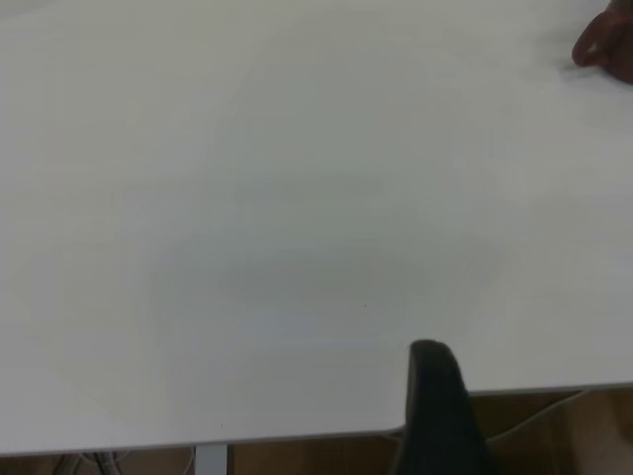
[INFO] spatial distance the point at (437, 20) to the red cup at (611, 45) (centimeters): 16.1
[INFO] the point at (241, 428) or the red cup at (611, 45) farther away: red cup at (611, 45)
[INFO] the point at (437, 20)/the point at (167, 283) closer to camera: point at (167, 283)
[INFO] the point at (197, 398) depth value (centimeters): 45.0
[INFO] distance camera to the point at (221, 275) (centimeters): 49.1
[INFO] the point at (443, 363) range from camera (centimeters): 11.4
[INFO] sensor-to-point at (2, 74) distance (centimeters): 58.2
[INFO] Euclidean distance the point at (2, 74) to the point at (167, 283) (centimeters): 28.0
